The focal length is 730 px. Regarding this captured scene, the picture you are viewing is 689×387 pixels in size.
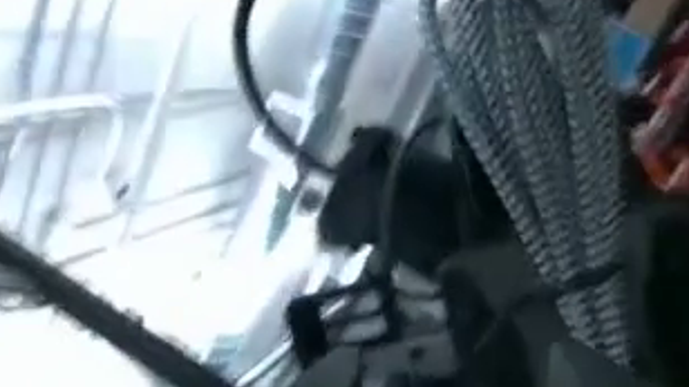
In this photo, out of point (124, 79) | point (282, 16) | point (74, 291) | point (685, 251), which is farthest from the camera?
point (282, 16)

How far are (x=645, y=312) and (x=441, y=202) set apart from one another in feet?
0.415

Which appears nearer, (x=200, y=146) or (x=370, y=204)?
(x=370, y=204)

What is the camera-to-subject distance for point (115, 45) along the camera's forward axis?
3.078 metres

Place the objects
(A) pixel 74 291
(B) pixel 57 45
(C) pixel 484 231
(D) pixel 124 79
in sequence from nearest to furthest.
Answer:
(C) pixel 484 231, (A) pixel 74 291, (B) pixel 57 45, (D) pixel 124 79

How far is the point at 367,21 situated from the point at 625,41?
2.186 meters

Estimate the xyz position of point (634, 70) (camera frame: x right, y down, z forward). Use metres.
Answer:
(0.819, -0.346, 2.031)

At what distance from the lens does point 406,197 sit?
11.99 inches

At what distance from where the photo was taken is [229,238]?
4542 millimetres

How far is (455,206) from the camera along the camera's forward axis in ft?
0.989

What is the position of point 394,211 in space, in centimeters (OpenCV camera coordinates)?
(2.2, 0.8, 30.6)

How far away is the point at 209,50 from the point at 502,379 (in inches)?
139.26

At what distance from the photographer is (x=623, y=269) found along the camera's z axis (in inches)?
7.46

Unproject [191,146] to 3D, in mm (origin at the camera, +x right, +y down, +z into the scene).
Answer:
(-803, -242, 3910)

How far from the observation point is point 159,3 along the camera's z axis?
10.440ft

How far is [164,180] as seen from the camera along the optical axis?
383.4 centimetres

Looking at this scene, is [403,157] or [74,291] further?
[74,291]

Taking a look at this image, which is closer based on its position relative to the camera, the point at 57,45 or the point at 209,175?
the point at 57,45

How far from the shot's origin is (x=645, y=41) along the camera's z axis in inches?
79.03

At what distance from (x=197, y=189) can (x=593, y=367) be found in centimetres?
411.5

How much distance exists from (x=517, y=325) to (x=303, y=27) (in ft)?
12.996

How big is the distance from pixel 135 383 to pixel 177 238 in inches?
36.80

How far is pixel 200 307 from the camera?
449.5cm
